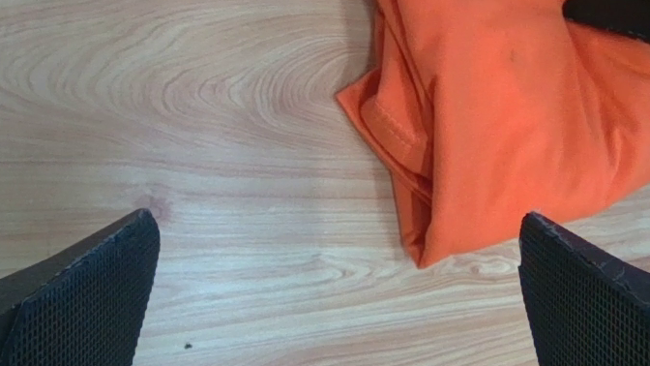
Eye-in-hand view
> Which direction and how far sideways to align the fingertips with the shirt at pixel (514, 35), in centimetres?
right by 9.3
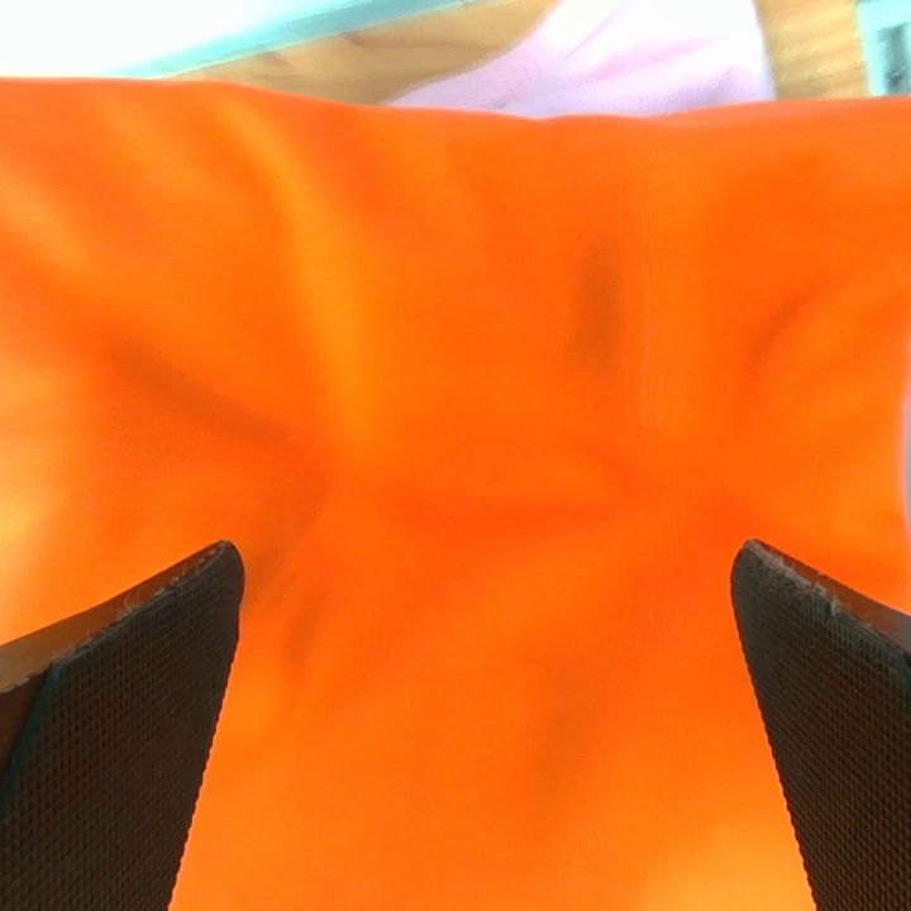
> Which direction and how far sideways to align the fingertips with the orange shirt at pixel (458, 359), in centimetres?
left by 1.1
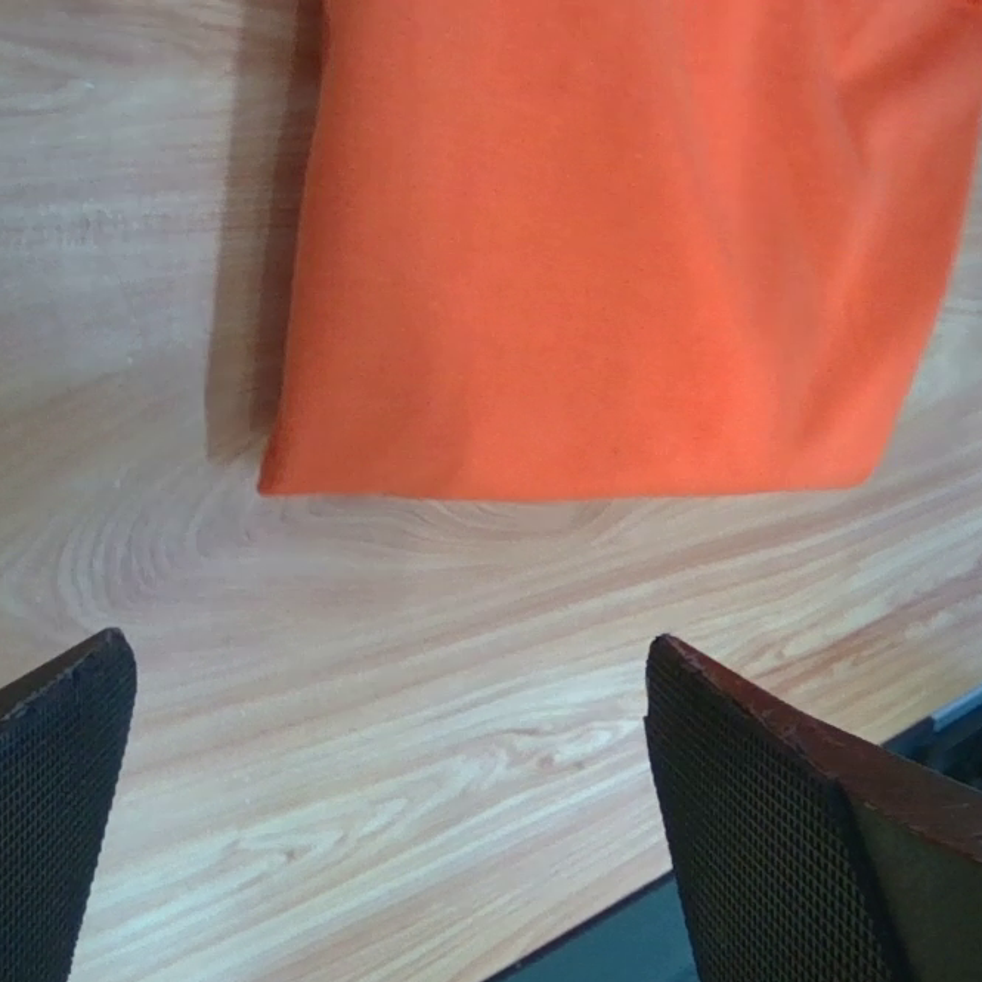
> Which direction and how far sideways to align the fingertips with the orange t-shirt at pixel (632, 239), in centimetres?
right by 5.2
